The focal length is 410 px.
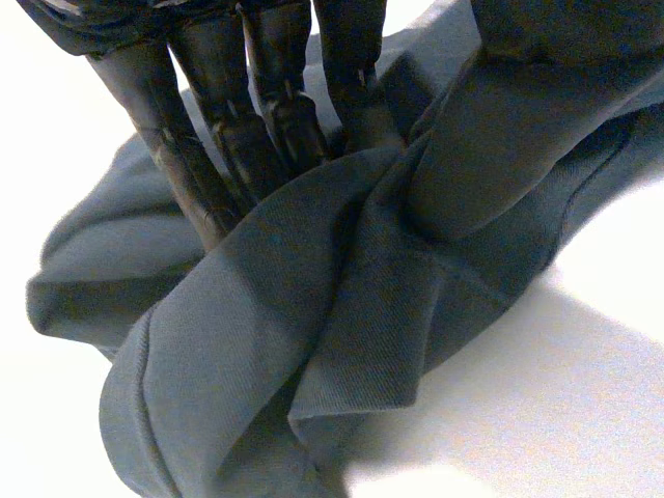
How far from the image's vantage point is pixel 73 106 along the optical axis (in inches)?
22.49

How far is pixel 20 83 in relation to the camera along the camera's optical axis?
1.767 feet

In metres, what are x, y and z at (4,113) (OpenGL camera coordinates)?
(-0.438, 0.186, -0.539)

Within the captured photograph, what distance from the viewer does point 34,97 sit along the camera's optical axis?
549 millimetres

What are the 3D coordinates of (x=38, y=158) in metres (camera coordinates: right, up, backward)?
(-0.414, 0.133, -0.568)

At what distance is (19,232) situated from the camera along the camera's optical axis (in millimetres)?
578

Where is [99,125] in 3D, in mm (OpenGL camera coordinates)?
(-342, 187, -591)

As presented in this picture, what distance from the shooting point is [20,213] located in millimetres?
573

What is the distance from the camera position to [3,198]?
1.840ft

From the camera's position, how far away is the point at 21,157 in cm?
55.9

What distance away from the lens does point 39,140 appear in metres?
0.564

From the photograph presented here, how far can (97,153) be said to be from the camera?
0.599m
